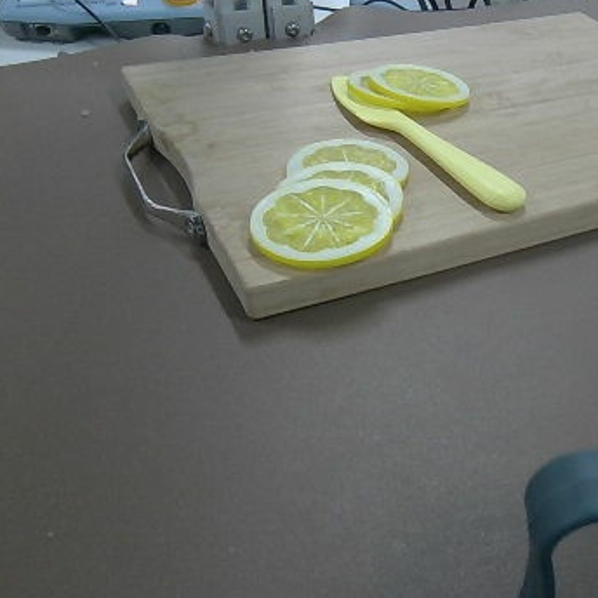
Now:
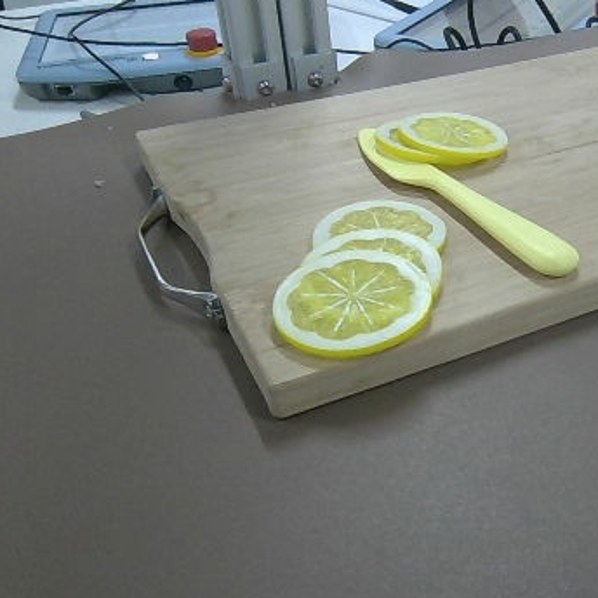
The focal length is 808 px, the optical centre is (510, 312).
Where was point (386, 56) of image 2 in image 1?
[361, 12]
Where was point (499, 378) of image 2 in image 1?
[450, 295]
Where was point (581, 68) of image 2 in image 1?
[543, 33]
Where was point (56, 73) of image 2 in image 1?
[35, 13]
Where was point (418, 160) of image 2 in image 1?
[386, 106]
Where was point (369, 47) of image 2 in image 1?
[344, 5]
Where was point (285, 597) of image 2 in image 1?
[256, 457]
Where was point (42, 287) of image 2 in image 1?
[35, 201]
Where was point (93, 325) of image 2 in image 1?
[83, 236]
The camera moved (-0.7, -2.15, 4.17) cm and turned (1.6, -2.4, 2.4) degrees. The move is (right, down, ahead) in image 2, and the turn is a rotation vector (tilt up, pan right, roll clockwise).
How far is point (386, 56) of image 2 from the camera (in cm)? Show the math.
In image 1: (361, 12)
Lens distortion: small
Without the rotation = (361, 12) rotated by (-1.6, 2.4, -2.4) degrees = (385, 45)
Parallax in y = 45 - 56 = -11 px
Pixels from centre = 45 - 312 = -267 px
Depth = (focal length · move down - pixels from centre · move ahead) / parallax = (808 · (-2.15) - (-267) · 4.17) / (-11) = (-1737.2 - (-1113.39)) / (-11) = -623.81 / (-11) = 56.7 cm
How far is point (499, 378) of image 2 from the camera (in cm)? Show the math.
In image 1: (450, 295)
Lens distortion: small
Without the rotation = (450, 295) rotated by (-1.6, 2.4, -2.4) degrees = (484, 319)
Parallax in y = 319 - 378 = -59 px
Pixels from centre = 319 - 312 = 7 px
Depth = (focal length · move down - pixels from centre · move ahead) / parallax = (808 · (-2.15) - 7 · 4.17) / (-59) = (-1737.2 - 29.19) / (-59) = -1766.39 / (-59) = 29.9 cm
